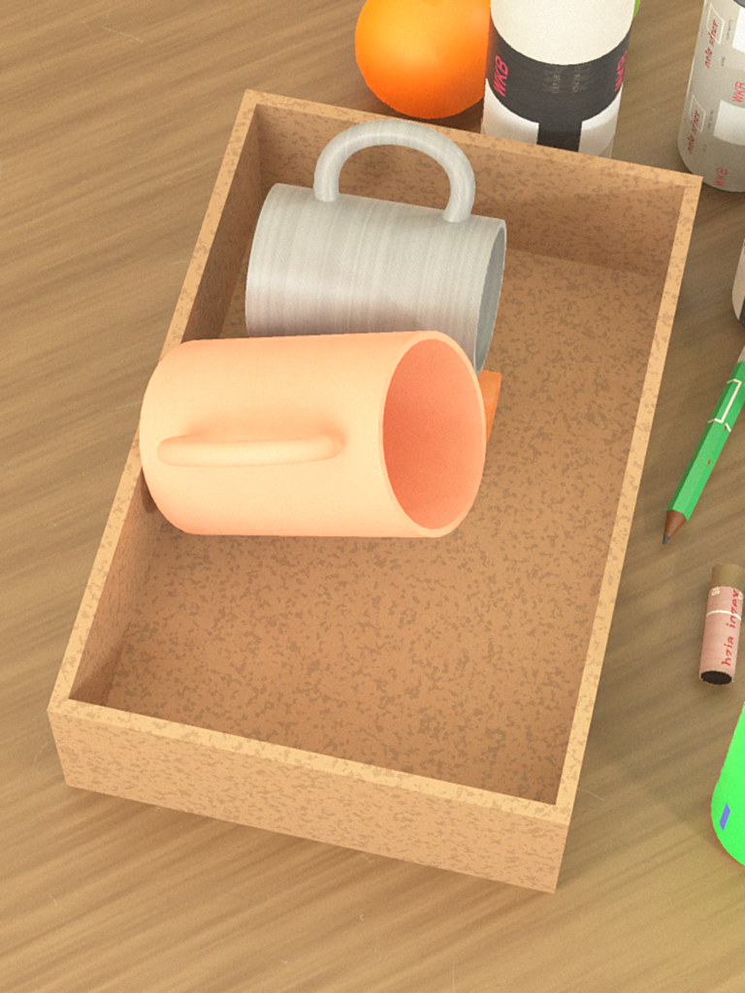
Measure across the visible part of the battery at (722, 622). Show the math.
Physical span: about 5.2 cm
Edge pixels: (715, 684), (729, 564)
Span in the image = sqrt((729 - 715)^2 + (684 - 564)^2) = 121 px
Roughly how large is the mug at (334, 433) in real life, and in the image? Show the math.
Physical span: about 13.7 cm
Edge pixels: (140, 433), (485, 433)
Span in the image = 485 - 140 = 345 px
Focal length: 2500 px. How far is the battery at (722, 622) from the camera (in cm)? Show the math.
Depth = focal length * physical span / span in the image = 2500 * 5.2 / 121 = 107.4 cm
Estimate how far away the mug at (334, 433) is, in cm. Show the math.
Depth = focal length * physical span / span in the image = 2500 * 13.7 / 345 = 99.3 cm
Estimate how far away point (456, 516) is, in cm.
97.7
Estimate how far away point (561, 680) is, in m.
1.026
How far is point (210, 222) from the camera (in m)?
1.046
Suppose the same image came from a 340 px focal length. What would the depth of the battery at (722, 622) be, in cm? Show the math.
Depth = focal length * physical span / span in the image = 340 * 5.2 / 121 = 14.6 cm
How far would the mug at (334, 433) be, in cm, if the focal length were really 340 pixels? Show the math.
Depth = focal length * physical span / span in the image = 340 * 13.7 / 345 = 13.5 cm
